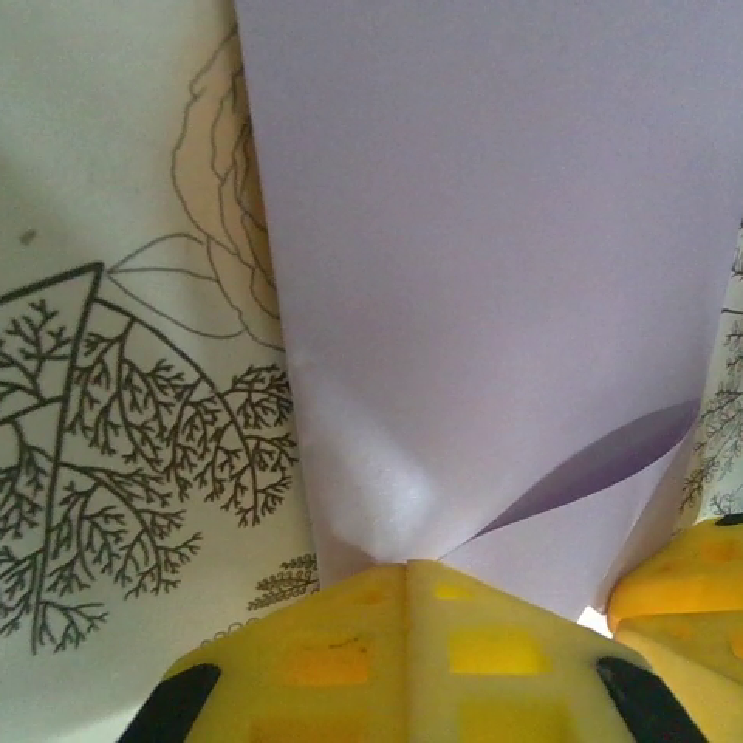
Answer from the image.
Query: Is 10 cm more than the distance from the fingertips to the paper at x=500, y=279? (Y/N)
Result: Y
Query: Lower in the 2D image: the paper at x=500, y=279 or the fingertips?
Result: the fingertips
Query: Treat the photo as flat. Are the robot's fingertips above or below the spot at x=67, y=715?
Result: above
